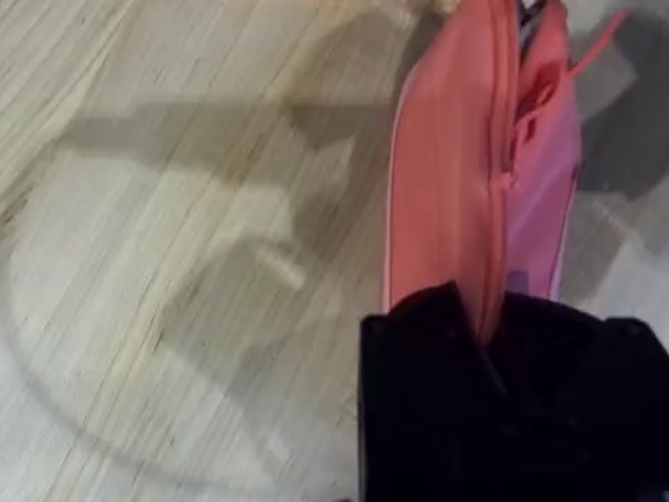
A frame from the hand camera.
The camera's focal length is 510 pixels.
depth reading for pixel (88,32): 0.235 meters
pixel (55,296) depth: 0.241 meters
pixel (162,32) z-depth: 0.238 meters
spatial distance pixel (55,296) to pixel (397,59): 0.200 meters
